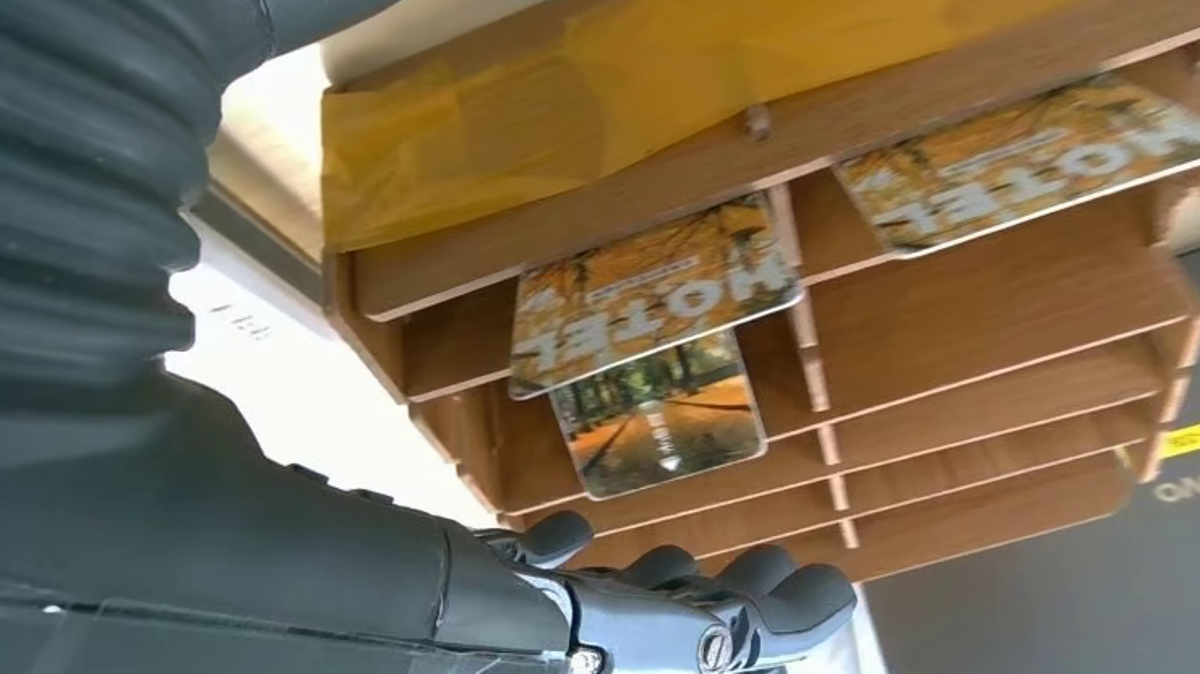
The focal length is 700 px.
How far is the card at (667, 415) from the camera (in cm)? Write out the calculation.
True size ≈ 5.4 cm
Opposite edges: (568, 446), (749, 390)
Size in the image = √((749 - 568)² + (446 - 390)²) = 189 px
Depth = focal length × true size / size in the image = 700 × 5.4 / 189 = 20.0 cm
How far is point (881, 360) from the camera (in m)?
0.20
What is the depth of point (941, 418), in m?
0.21
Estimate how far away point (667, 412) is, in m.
0.20
